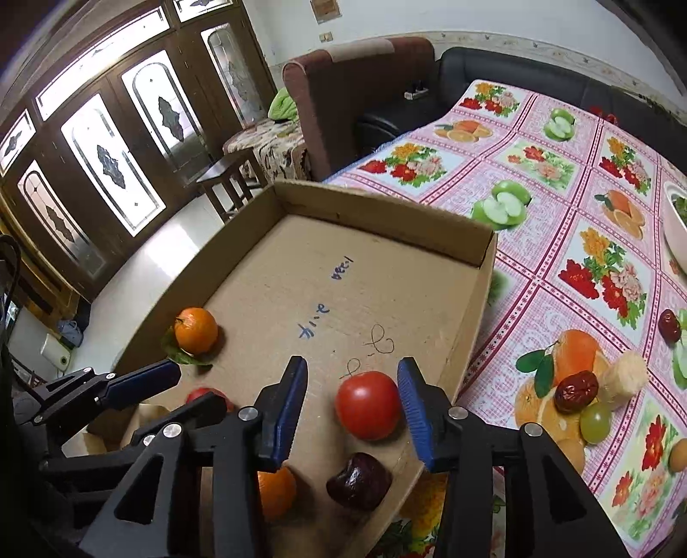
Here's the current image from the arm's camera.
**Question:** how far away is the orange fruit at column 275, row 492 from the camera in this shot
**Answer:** about 9.5 centimeters

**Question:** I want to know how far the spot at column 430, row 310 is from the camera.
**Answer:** about 16.6 centimeters

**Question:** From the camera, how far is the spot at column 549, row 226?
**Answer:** about 18.6 centimeters

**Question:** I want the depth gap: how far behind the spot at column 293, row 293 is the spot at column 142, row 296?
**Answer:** about 148.4 centimeters

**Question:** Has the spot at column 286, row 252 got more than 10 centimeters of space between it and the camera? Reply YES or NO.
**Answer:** YES

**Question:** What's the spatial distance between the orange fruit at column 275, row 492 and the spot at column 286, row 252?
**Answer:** about 18.3 centimeters

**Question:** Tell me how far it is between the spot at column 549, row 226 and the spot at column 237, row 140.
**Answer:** about 251.9 centimeters

